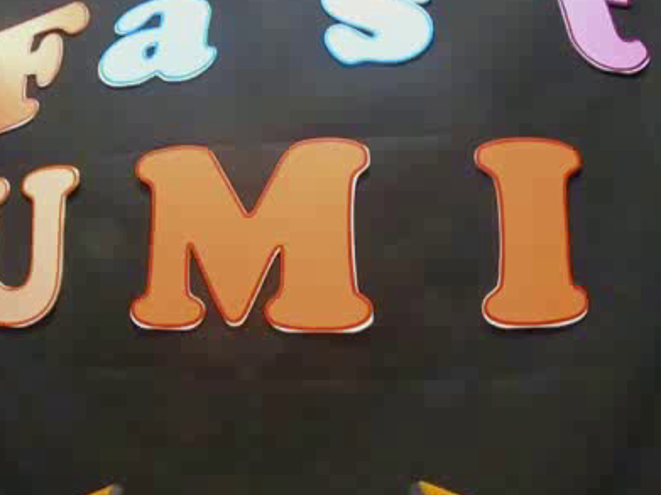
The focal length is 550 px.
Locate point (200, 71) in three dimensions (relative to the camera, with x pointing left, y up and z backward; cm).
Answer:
(23.6, 37.8, -96.6)

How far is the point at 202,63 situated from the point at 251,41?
0.104 m

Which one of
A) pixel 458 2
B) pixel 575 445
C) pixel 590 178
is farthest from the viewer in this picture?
pixel 458 2

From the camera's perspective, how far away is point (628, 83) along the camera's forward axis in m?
0.852

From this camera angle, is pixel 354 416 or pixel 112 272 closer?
pixel 354 416

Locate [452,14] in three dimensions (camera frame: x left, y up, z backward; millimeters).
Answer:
(-233, 495, -931)

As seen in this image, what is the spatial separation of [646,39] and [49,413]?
53.38 inches

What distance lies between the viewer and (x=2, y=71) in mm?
1063

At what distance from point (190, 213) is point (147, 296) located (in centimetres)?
17.0

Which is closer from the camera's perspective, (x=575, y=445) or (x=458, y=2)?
(x=575, y=445)

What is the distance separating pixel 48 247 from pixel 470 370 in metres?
0.761

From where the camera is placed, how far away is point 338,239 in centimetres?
83.7

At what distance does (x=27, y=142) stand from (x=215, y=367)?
0.659m

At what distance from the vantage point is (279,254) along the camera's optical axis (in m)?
0.845

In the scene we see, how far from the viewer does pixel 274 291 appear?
83.5cm

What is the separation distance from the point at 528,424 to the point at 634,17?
0.881 meters

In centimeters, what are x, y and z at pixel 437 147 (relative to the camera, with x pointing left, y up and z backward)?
(-17.2, 18.2, -86.3)

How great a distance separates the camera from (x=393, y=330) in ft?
2.620

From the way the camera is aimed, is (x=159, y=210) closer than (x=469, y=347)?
No

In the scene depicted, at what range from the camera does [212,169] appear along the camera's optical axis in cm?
89.7

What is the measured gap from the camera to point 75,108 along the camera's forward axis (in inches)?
39.06

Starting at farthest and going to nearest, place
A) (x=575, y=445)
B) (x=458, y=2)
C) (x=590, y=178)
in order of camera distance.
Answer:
(x=458, y=2) > (x=590, y=178) > (x=575, y=445)

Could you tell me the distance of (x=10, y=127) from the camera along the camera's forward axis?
101.3 centimetres
